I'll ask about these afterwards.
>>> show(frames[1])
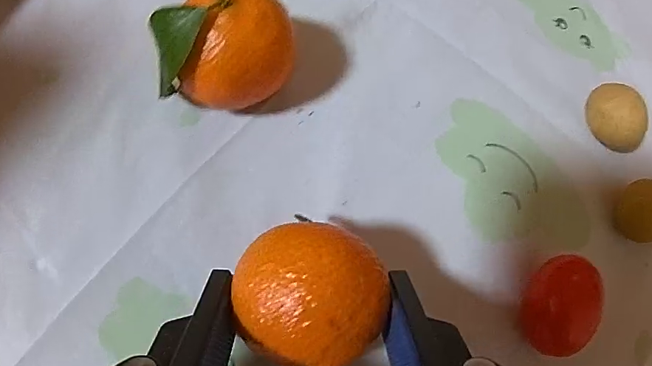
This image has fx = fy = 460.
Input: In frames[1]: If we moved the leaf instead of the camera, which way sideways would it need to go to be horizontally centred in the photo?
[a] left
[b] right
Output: b
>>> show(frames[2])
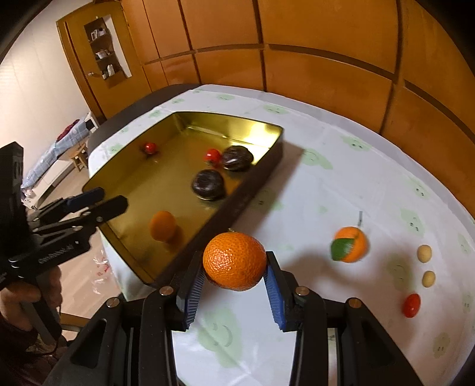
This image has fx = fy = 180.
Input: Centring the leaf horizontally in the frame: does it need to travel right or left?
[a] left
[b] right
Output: a
